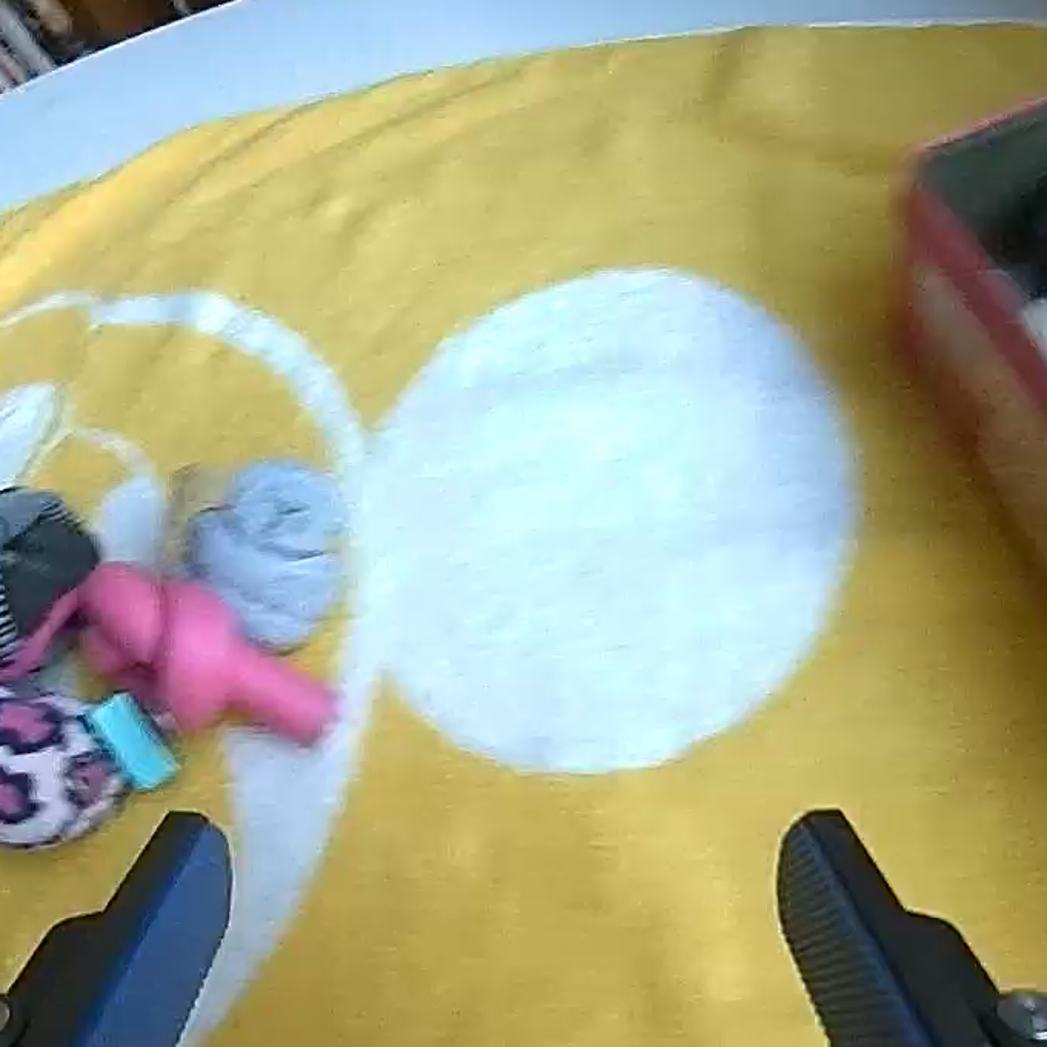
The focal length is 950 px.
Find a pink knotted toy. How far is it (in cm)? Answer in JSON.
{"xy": [165, 641], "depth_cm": 21.8}
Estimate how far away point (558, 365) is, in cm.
27.2
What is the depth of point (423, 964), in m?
0.203
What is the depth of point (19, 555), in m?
0.247
